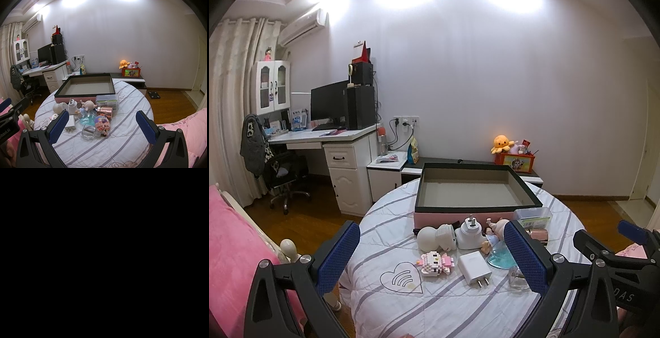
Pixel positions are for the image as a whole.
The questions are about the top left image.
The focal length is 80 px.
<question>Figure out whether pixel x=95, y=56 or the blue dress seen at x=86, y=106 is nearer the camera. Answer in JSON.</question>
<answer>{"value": "blue dress seen at x=86, y=106"}</answer>
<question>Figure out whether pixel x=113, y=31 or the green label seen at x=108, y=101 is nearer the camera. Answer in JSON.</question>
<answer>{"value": "green label seen at x=108, y=101"}</answer>
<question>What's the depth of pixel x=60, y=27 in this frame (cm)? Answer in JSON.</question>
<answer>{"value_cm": 115.8}</answer>
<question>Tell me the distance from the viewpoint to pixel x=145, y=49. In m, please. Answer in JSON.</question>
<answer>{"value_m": 1.258}</answer>
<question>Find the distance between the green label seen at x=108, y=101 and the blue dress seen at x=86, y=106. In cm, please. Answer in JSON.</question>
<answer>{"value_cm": 8.2}</answer>
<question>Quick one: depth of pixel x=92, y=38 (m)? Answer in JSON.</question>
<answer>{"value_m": 1.282}</answer>
